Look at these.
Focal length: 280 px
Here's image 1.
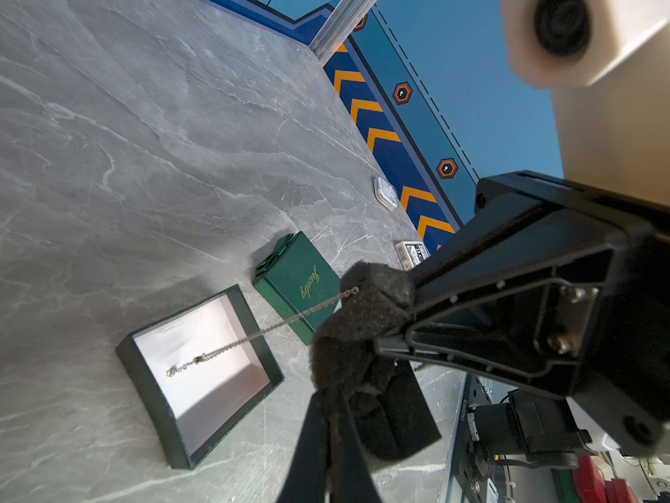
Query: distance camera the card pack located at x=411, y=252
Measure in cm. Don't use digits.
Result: fifty-three centimetres
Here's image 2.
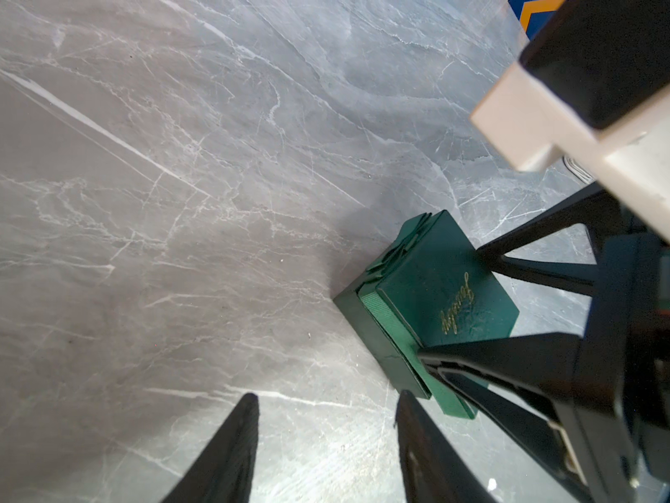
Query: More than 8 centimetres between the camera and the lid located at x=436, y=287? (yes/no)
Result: yes
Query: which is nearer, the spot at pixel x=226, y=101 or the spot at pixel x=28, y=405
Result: the spot at pixel x=28, y=405
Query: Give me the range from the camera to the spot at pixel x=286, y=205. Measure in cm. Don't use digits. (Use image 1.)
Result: thirty-six centimetres
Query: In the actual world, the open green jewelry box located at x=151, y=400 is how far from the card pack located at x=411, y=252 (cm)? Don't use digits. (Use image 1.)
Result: forty-five centimetres
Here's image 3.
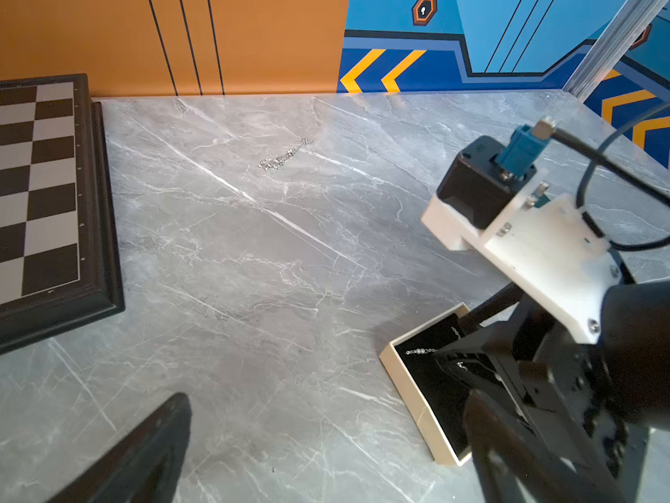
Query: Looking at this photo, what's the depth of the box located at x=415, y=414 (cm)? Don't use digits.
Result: twenty-two centimetres
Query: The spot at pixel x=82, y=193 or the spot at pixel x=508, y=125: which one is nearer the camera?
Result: the spot at pixel x=82, y=193
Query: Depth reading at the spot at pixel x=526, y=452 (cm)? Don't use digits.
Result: seven centimetres
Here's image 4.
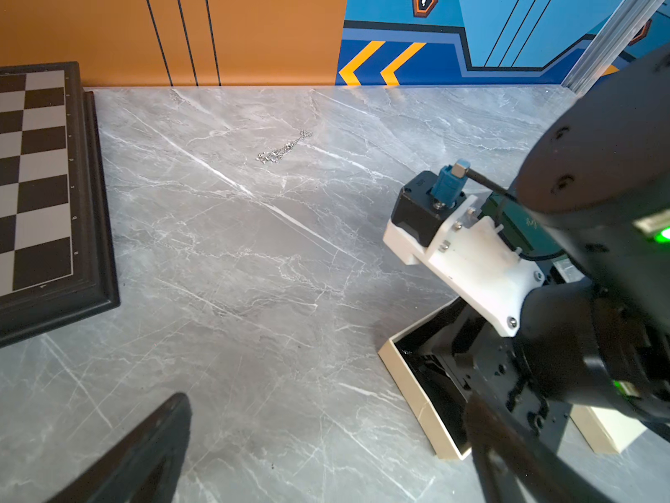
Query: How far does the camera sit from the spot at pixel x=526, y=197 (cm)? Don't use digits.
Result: ten centimetres
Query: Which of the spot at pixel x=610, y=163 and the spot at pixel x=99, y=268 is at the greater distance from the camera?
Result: the spot at pixel x=99, y=268
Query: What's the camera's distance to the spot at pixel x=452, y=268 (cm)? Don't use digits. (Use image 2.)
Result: eighteen centimetres
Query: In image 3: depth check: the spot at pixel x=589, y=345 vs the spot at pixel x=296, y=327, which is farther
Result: the spot at pixel x=296, y=327
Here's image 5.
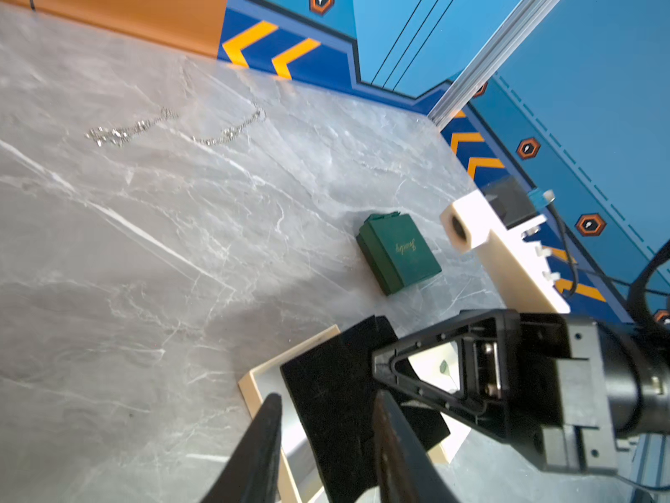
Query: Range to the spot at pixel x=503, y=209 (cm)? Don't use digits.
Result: eighteen centimetres
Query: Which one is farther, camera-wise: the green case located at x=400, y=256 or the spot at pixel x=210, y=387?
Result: the green case located at x=400, y=256
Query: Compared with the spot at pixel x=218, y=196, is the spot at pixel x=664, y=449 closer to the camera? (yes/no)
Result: no
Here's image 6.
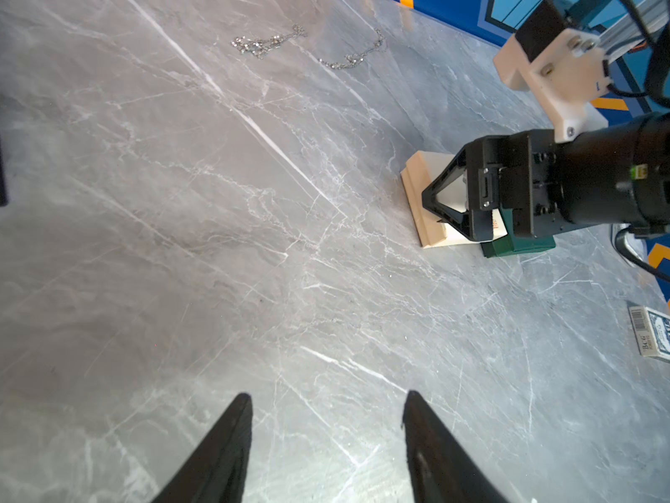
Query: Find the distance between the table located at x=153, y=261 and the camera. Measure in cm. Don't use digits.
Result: eighteen centimetres
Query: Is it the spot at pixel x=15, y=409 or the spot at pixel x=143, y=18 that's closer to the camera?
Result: the spot at pixel x=15, y=409
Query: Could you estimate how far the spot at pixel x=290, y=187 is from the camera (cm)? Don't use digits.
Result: twenty-four centimetres
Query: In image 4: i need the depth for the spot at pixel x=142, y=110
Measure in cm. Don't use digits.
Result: thirty-seven centimetres
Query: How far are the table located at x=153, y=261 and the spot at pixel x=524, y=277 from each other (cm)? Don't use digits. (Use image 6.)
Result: thirty-nine centimetres
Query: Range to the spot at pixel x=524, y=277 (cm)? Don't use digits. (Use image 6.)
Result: thirty-five centimetres
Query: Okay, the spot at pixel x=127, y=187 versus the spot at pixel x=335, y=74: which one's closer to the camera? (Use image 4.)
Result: the spot at pixel x=127, y=187
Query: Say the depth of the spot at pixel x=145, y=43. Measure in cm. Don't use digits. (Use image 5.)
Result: thirty-four centimetres
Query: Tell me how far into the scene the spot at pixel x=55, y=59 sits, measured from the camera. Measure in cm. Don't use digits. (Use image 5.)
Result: twenty-seven centimetres
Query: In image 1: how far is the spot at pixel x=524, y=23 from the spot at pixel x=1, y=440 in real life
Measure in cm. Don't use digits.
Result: twenty-seven centimetres
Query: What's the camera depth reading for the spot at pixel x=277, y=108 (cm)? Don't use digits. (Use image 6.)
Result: twenty-six centimetres
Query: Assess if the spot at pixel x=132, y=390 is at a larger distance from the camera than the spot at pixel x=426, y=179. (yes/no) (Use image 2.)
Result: no
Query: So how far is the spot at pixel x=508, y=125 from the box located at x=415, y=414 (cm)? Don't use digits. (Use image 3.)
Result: fifty-one centimetres
